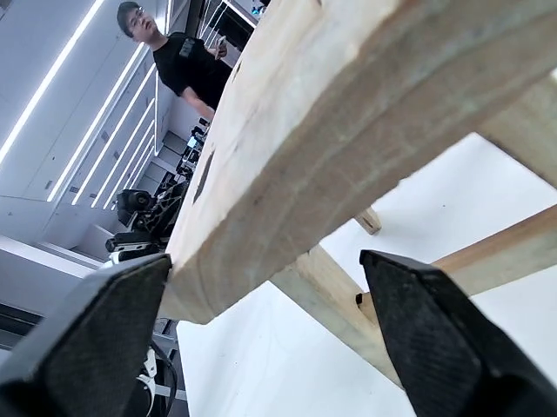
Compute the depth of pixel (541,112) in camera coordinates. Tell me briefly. Pixel (541,112) appears at a camera distance of 6.2 cm.
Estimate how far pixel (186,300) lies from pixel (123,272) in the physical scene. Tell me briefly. Taking depth into account, pixel (123,272) and pixel (186,300) are 3.0 cm apart.
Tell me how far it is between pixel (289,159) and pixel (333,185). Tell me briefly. The segment joining pixel (289,159) and pixel (333,185) has a length of 1.3 cm.
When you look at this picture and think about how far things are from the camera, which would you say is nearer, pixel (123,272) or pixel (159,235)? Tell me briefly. The nearer to the camera, of pixel (123,272) and pixel (159,235), is pixel (123,272).
